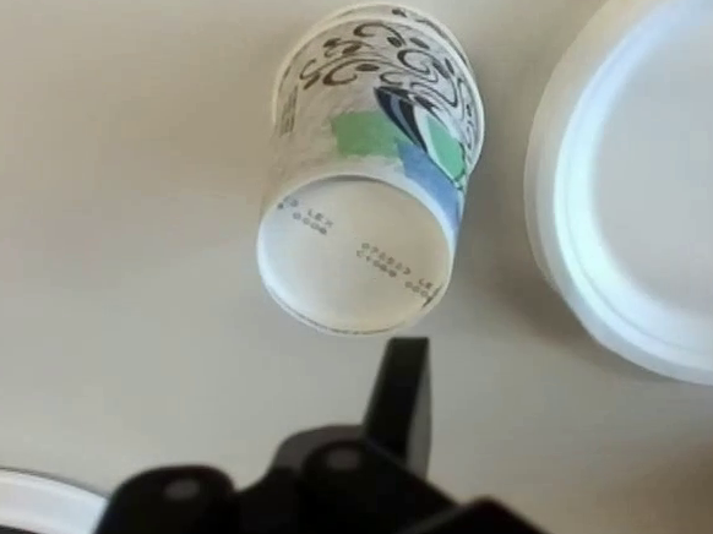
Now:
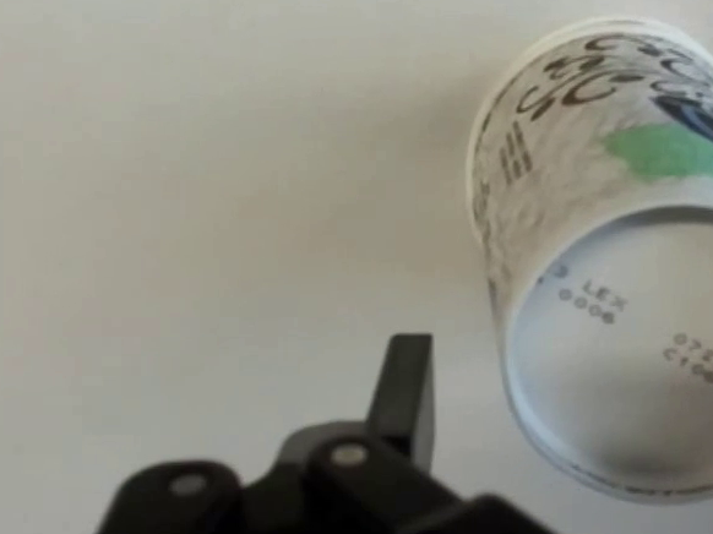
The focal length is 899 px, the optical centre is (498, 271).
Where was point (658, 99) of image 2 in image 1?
[379, 89]
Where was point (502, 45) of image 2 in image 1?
[304, 10]
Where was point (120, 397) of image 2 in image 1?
[9, 243]
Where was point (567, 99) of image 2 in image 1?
[326, 79]
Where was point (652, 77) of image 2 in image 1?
[384, 68]
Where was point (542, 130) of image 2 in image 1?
[305, 100]
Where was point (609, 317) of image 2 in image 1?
[323, 231]
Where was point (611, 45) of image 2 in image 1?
[371, 33]
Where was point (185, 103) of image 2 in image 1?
[60, 30]
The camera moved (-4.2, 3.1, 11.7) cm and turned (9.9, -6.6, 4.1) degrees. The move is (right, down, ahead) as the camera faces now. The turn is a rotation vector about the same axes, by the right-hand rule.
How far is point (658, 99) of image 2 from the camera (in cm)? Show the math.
Match in image 1: (379, 89)
Lens distortion: small
Without the rotation = (379, 89) rotated by (-9.9, 6.6, -4.1) degrees = (478, 253)
Parallax in x = 478 - 658 = -180 px
Pixels from centre = 478 - 498 = -20 px
Depth = (focal length · move right - pixels from centre · move ahead) / parallax = (899 · (-4.2) - (-20) · 11.7) / (-180) = (-3775.8 - (-234)) / (-180) = -3541.8 / (-180) = 19.7 cm
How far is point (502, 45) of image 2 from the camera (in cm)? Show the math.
Match in image 1: (304, 10)
Lens distortion: small
Without the rotation = (304, 10) rotated by (-9.9, 6.6, -4.1) degrees = (403, 185)
Parallax in y = 185 - 45 = 140 px
Pixels from centre = 185 - 271 = -86 px
Depth = (focal length · move down - pixels from centre · move ahead) / parallax = (899 · 3.1 - (-86) · 11.7) / 140 = (2786.9 - (-1006.2)) / 140 = 3793.1 / 140 = 27.1 cm
